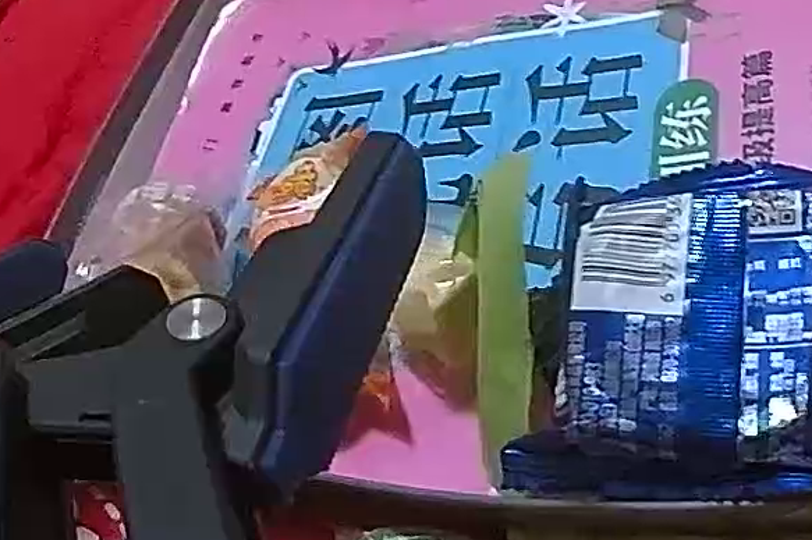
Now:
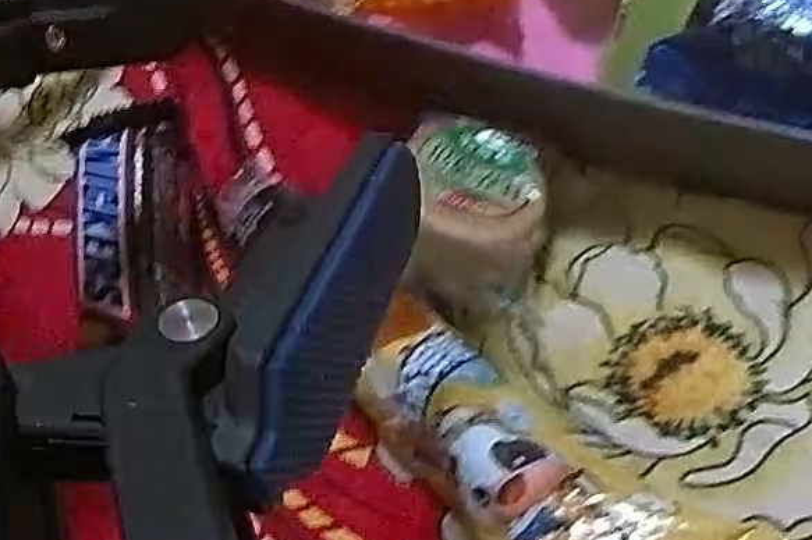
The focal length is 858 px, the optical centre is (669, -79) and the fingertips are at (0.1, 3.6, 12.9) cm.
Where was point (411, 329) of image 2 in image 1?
out of view
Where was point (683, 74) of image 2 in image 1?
[539, 473]
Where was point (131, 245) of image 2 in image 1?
out of view
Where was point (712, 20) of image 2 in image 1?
[548, 416]
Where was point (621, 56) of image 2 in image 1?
[487, 449]
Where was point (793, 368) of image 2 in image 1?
out of view
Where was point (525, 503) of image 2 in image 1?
out of view
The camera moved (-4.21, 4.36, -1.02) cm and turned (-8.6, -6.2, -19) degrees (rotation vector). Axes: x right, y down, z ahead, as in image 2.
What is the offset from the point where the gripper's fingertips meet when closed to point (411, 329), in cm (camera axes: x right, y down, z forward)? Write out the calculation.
Same point in image 1: out of view, so can't triangulate
Depth ≈ 15.2 cm
Right of the camera ≈ -5.1 cm
Down from the camera ≈ 8.2 cm
From the fingertips = (right, down, depth) - fingertips = (-5.1, 8.2, 15.2) - (0.1, 3.6, 12.9) = (-5.2, 4.6, 2.3) cm
Between the fingers? no
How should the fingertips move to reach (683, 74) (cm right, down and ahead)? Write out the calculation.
Same point in image 1: (539, 473)
Lens distortion: too large to triangulate
Depth ≈ 17.1 cm
Right of the camera = (x - centre x) × depth / focal length = (683 - 669) × 17.1 / 858 = 0.3 cm
Down from the camera = (y - centre y) × depth / focal length = (74 - (-79)) × 17.1 / 858 = 3.0 cm
From the fingertips = (right, down, depth) - fingertips = (0.3, 3.0, 17.1) - (0.1, 3.6, 12.9) = (0.2, -0.6, 4.2) cm
Between the fingers? no
